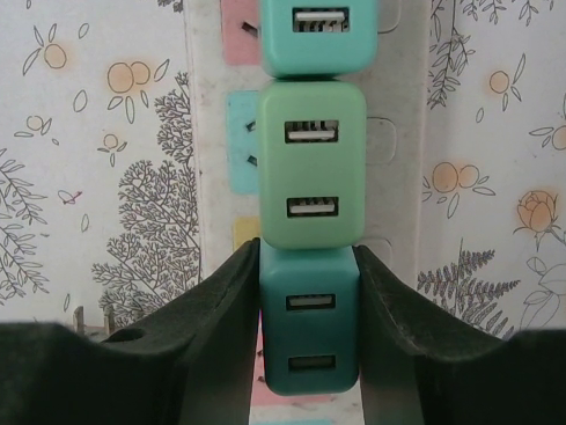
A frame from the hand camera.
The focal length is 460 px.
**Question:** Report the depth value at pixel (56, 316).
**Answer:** 20.1 cm

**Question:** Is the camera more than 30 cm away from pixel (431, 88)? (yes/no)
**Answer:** no

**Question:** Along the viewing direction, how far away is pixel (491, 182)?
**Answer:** 18.5 cm

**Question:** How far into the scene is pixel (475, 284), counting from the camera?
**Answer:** 19.8 cm

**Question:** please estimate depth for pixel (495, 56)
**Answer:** 17.1 cm

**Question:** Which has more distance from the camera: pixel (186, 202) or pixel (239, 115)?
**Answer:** pixel (186, 202)

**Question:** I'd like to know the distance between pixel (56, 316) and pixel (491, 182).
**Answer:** 19.3 cm

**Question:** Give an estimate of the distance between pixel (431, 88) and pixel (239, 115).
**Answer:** 7.9 cm

